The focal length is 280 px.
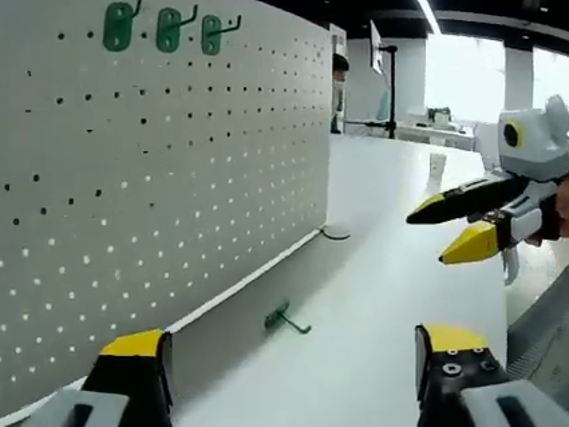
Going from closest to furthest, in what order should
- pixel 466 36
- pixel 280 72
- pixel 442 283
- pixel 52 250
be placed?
1. pixel 52 250
2. pixel 280 72
3. pixel 442 283
4. pixel 466 36

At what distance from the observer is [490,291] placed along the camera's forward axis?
0.333 m

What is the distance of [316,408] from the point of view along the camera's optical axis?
0.685 ft

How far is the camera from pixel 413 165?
111.1cm

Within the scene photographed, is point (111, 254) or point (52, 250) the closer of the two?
point (52, 250)

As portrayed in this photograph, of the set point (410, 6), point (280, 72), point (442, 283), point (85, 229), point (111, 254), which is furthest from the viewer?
point (410, 6)

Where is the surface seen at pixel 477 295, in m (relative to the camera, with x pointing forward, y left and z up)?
(0.332, -0.280, -0.123)

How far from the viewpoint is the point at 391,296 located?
0.356 meters

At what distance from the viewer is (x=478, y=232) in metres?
0.176

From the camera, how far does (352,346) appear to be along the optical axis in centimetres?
28.0

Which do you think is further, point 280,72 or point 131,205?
point 280,72

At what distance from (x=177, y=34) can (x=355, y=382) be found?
0.371 metres

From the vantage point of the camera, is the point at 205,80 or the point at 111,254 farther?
the point at 205,80

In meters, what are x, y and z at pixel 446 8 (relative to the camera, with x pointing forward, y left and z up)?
(3.217, -2.702, 3.393)

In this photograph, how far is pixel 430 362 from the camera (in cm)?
7.3

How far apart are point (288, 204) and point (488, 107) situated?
5764mm

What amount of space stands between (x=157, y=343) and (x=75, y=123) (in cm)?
17.7

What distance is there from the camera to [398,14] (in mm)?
3777

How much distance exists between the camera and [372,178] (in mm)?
898

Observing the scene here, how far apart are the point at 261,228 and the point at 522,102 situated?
6.116 metres

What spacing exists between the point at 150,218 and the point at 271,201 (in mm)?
187

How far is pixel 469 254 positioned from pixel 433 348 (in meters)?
0.134

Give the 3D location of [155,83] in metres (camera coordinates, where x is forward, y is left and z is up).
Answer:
(0.213, 0.115, 0.113)
